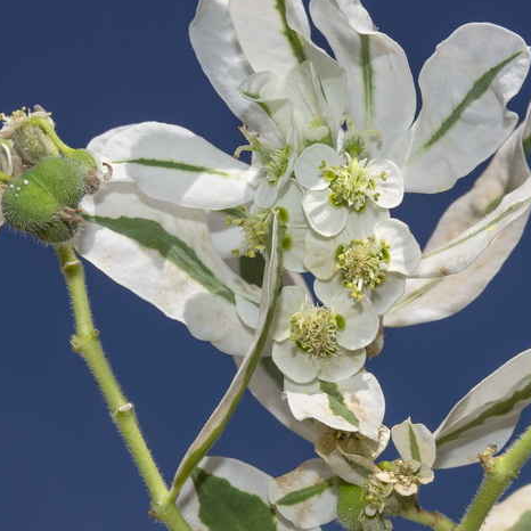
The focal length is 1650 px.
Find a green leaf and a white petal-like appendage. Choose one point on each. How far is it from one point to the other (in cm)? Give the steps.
Green leaf: at (246, 364), depth ≈ 12.6 cm
White petal-like appendage: at (357, 39), depth ≈ 13.7 cm
Offset across the image ≈ 2.7 cm
Depth offset = 13.7 − 12.6 = 1.1 cm
Total distance = √(offset across the image² + depth offset²) = √(2.7² + 1.1²) = 2.9 cm
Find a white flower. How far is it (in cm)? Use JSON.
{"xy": [364, 263], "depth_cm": 13.4}
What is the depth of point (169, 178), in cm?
13.6
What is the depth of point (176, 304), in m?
0.136
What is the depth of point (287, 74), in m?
0.139
